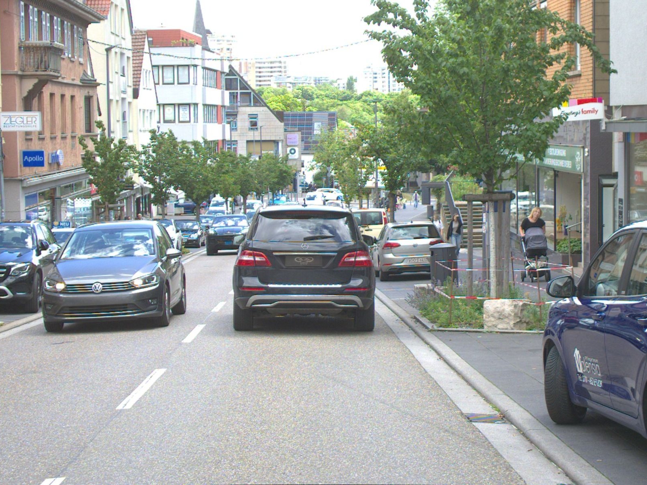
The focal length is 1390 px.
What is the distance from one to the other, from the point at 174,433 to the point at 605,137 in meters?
21.7

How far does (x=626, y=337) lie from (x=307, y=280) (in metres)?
9.62

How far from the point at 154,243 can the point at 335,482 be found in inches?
555

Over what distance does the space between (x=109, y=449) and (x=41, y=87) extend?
38898mm

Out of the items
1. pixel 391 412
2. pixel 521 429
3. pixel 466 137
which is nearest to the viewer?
pixel 521 429

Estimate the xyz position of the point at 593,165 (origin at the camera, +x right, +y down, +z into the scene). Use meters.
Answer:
(5.98, -1.70, 30.64)

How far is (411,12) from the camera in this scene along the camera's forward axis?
19.7 metres

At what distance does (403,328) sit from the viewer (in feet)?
63.6

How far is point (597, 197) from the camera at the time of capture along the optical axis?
30.7m

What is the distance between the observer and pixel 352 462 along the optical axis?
8600 mm

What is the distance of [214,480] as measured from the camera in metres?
7.99

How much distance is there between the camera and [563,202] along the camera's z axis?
3664 centimetres

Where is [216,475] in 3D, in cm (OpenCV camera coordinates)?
(-63, 137, 822)

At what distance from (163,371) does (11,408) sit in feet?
8.82

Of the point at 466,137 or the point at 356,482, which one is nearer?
the point at 356,482

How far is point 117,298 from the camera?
64.0ft

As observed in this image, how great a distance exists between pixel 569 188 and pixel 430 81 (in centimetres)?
1814

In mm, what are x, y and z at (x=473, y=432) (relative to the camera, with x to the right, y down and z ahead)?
(1070, 1350, 9907)

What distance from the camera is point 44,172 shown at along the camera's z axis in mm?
47860

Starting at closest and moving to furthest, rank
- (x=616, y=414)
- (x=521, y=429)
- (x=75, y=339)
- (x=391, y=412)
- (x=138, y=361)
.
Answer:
(x=616, y=414) → (x=521, y=429) → (x=391, y=412) → (x=138, y=361) → (x=75, y=339)

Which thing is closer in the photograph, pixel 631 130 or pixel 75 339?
pixel 75 339

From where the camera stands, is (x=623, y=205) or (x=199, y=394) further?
(x=623, y=205)

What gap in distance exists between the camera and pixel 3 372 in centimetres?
1429
